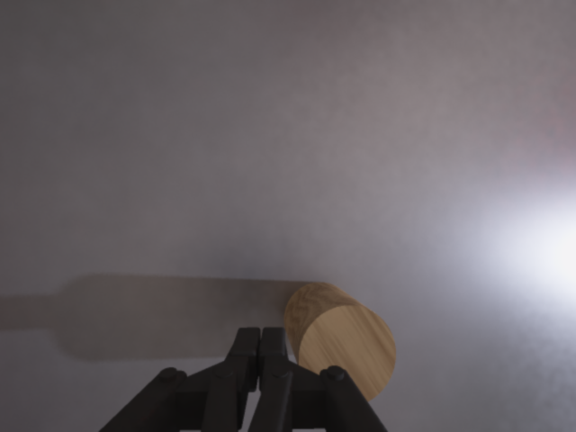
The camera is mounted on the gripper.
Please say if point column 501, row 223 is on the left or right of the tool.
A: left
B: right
B
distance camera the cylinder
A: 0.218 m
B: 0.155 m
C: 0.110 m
C
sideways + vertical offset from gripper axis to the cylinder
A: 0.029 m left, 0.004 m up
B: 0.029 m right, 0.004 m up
B
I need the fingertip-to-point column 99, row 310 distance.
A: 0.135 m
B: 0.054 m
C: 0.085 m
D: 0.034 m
C
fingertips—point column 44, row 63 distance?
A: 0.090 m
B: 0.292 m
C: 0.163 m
C
